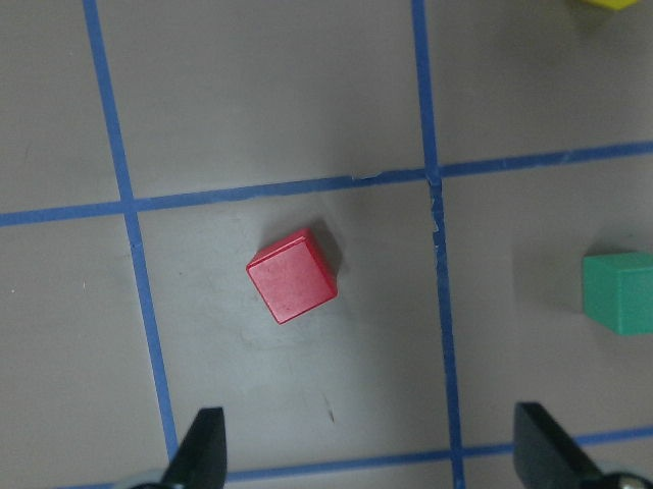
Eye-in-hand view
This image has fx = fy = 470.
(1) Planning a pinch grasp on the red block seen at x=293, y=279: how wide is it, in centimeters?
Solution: 5.1 cm.
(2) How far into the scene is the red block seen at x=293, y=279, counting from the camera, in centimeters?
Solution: 33.1 cm.
